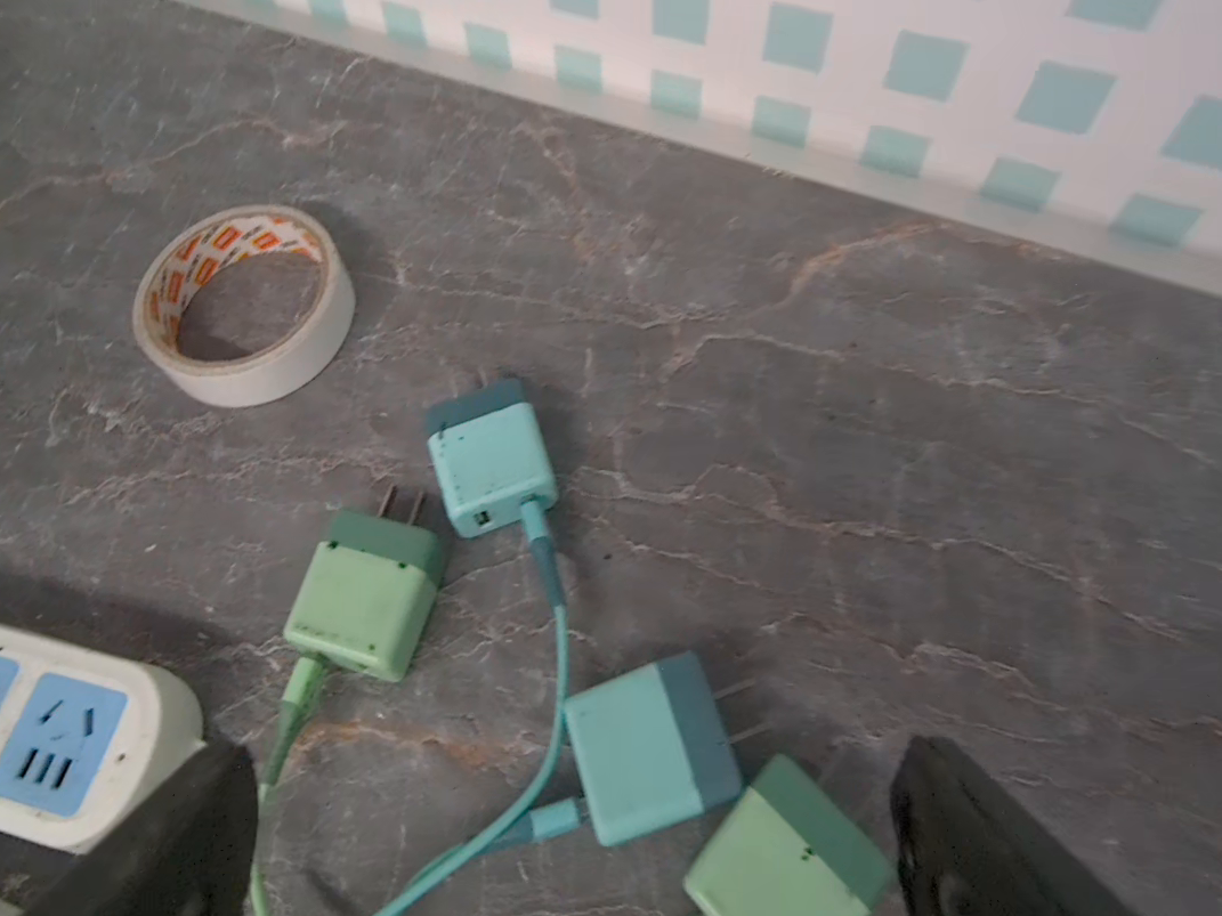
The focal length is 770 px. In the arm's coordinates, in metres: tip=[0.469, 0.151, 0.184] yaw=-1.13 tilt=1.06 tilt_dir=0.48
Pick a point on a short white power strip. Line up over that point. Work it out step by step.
Short white power strip: pixel (15, 729)
Spot straight below the gripper: (619, 880)
Error right in the image ≈ -0.192 m
Error up in the image ≈ 0.035 m
Image right, in the arm's axes = (cos(yaw), sin(yaw)) = (cos(-1.13), sin(-1.13)) = (0.427, -0.904)
Image up, in the arm's axes = (-sin(yaw), cos(yaw)) = (0.904, 0.427)
Move = error right · image right + error up · image up = -0.192 · (0.427, -0.904) + 0.035 · (0.904, 0.427) = (-0.050, 0.189) m
Goal = tip + move = (0.469, 0.151) + (-0.050, 0.189) = (0.419, 0.340) m
Distance to move = √((-0.050)² + 0.189²) = 0.196 m
Already lined up (within 0.02 m)? 0.196 ≥ 0.02, so no
